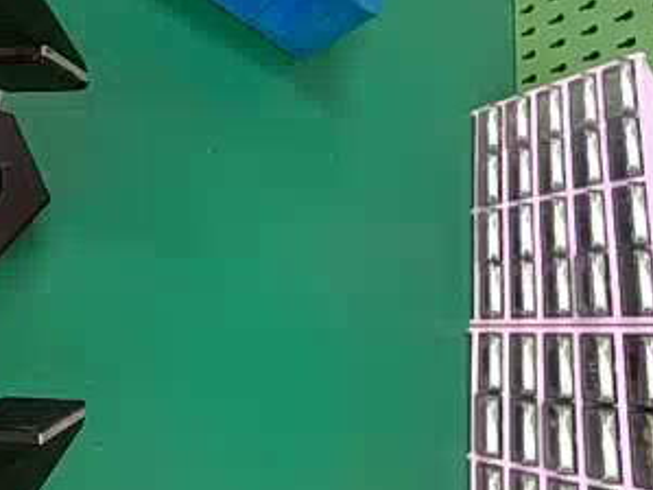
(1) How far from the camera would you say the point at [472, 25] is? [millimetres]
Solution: I'd estimate 781 millimetres.
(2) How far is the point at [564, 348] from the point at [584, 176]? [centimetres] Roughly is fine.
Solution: approx 21 centimetres
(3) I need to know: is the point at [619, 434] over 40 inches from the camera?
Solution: No.
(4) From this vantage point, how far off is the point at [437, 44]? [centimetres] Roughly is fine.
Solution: Looks like 69 centimetres.
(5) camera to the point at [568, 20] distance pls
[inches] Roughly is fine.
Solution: About 32 inches from the camera.
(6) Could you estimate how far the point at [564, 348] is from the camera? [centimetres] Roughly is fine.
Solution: Approximately 56 centimetres.
